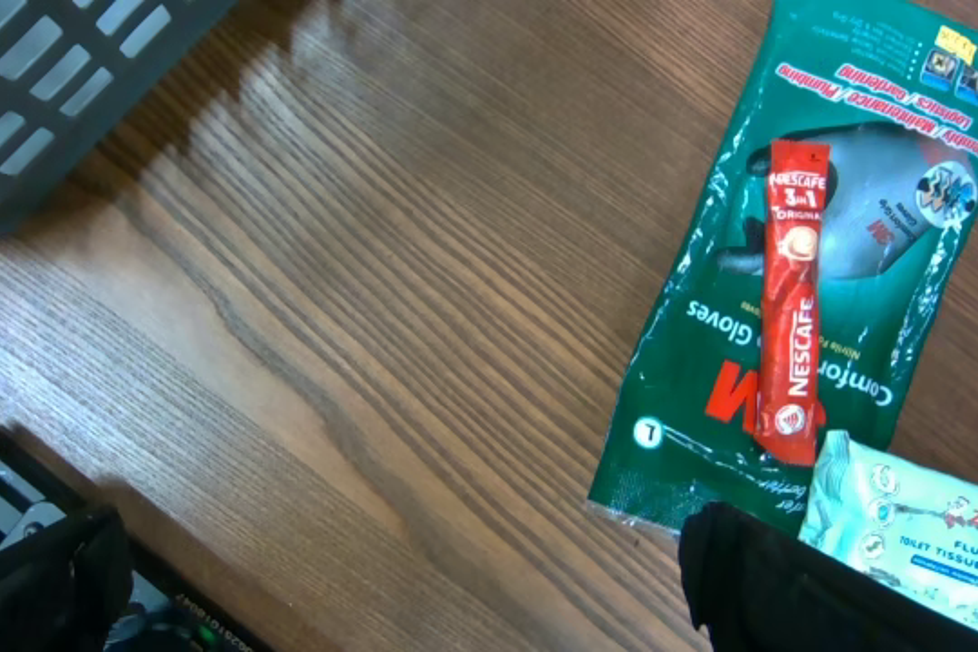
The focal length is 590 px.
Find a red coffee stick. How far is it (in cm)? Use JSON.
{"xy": [792, 297], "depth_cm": 27.7}
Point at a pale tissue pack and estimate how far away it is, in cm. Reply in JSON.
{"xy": [902, 526], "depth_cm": 26.6}
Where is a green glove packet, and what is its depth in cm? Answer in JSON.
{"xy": [696, 402], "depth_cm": 28.2}
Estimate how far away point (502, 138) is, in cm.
30.3
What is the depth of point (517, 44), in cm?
30.5
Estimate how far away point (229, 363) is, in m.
0.298
